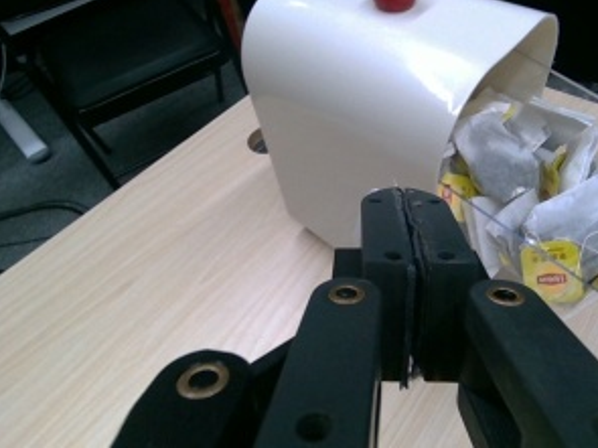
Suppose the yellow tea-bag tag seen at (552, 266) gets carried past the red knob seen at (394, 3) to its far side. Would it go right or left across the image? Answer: left
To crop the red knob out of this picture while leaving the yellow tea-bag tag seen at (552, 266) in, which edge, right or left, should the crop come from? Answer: left
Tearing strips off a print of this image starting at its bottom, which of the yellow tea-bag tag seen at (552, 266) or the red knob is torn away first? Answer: the yellow tea-bag tag
